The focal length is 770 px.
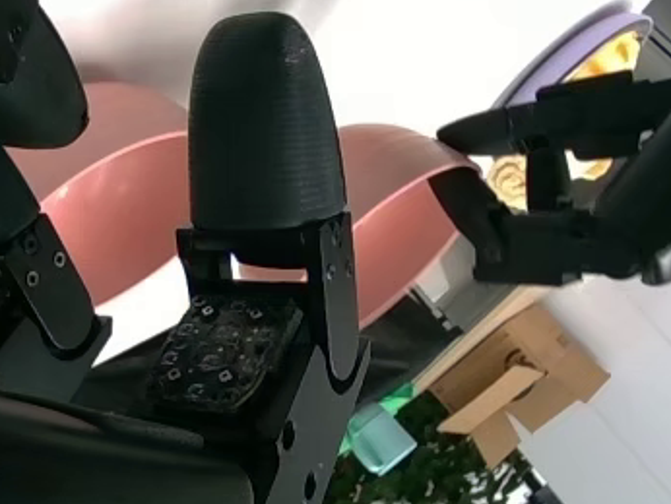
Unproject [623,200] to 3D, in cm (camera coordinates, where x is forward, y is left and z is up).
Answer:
(29.6, -10.7, 1.9)

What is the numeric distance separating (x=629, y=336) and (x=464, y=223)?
2.09m

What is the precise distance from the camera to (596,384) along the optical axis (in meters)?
2.25

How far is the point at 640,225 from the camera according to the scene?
293 mm

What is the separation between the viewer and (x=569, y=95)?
335 mm

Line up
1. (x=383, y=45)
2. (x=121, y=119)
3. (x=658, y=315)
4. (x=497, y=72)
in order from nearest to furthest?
(x=121, y=119)
(x=383, y=45)
(x=497, y=72)
(x=658, y=315)

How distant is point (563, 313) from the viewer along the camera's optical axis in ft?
7.67

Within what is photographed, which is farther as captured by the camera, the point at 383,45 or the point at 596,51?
the point at 596,51

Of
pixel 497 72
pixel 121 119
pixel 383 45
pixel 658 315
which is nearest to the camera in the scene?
pixel 121 119

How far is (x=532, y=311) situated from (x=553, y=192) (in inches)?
78.45

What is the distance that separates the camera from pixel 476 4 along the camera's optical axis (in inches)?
20.75

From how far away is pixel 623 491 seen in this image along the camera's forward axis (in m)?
2.33

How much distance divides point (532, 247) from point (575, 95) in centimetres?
6.9

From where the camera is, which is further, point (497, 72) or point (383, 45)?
point (497, 72)

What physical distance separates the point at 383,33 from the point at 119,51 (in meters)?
0.20

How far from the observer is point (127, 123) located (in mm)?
270

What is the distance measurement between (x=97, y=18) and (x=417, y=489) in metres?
3.65

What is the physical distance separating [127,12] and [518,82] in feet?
1.59

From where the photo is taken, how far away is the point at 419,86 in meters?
0.58

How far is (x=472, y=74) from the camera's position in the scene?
63.1 centimetres

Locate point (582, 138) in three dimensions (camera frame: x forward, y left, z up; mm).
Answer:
(337, -105, 48)

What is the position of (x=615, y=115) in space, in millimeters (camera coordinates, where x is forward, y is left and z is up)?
(325, -114, 56)

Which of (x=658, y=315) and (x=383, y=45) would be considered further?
(x=658, y=315)
